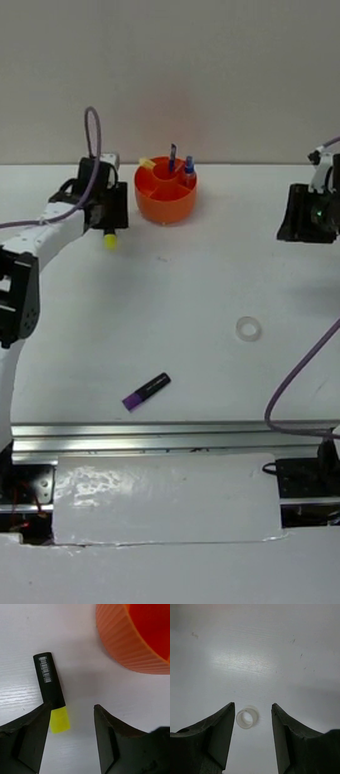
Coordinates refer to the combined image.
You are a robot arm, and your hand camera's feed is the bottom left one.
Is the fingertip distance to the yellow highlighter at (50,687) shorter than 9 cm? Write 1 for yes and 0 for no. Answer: 1
